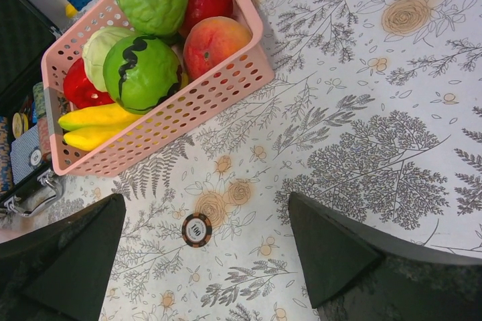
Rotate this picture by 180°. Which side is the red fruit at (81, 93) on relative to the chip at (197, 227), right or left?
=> Right
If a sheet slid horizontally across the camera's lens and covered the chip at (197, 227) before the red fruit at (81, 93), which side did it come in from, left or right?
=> Right
